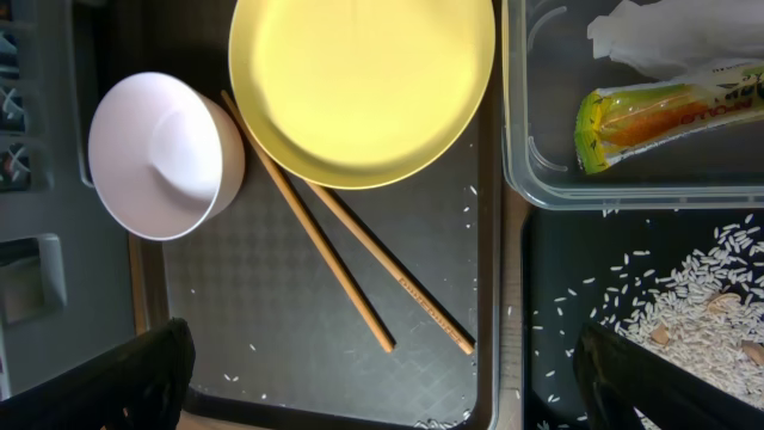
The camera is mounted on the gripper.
Self-check: in my camera frame, up or down to aim at the round yellow plate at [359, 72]? Answer: up
Along the line the hand is pointing, how far ahead of the fingertips does the black tray at [266, 300] lie (inches)? Just the number. Answer: 7.5
Please say if the round yellow plate is on the left or right of the tool. Answer: left
